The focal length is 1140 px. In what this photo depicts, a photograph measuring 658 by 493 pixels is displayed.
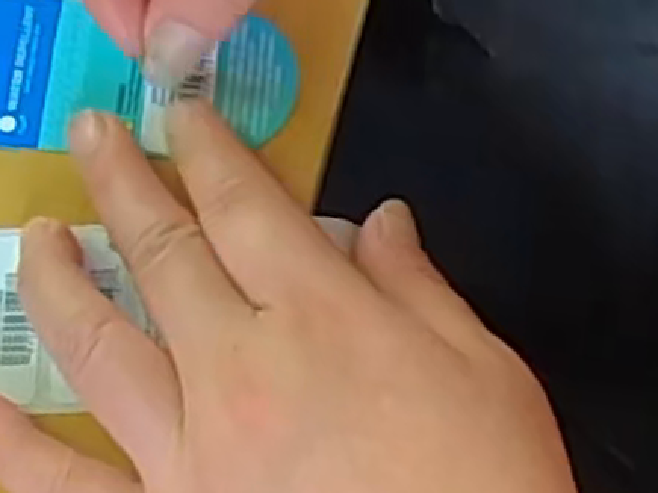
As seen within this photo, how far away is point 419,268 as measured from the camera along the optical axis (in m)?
0.29

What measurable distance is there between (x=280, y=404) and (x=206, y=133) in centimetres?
8.2

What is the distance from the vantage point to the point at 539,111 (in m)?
0.39

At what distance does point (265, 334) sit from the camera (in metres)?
0.25

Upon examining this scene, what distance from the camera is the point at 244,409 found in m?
0.24

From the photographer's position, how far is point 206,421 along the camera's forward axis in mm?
247

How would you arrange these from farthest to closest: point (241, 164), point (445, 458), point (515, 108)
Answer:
point (515, 108) > point (241, 164) > point (445, 458)

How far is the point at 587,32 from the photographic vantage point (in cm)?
39.3

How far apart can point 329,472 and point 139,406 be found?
4.9cm

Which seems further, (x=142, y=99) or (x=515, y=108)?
(x=515, y=108)

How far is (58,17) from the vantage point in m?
0.32

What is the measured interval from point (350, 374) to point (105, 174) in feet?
0.30

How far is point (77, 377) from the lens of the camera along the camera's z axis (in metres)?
0.26

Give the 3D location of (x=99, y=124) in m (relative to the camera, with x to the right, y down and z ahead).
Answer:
(-0.060, -0.032, 0.300)

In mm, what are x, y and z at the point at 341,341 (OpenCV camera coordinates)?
(3, 20, 241)

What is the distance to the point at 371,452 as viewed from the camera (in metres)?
0.23

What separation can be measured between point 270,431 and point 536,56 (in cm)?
20.6

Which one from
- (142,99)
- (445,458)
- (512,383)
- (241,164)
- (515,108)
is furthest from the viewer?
(515,108)

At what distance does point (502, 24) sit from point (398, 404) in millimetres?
200

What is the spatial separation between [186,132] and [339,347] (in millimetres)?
81

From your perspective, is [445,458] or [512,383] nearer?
[445,458]

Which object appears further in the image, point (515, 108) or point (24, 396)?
point (515, 108)

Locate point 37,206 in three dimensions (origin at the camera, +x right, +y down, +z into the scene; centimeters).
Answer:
(-7.7, -1.1, 30.1)
